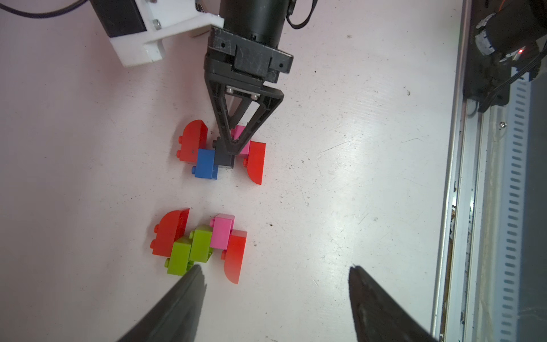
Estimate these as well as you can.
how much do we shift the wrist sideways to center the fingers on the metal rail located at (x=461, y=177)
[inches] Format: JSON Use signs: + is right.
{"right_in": 11.3}
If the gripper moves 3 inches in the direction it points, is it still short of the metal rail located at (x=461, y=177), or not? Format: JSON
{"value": true}
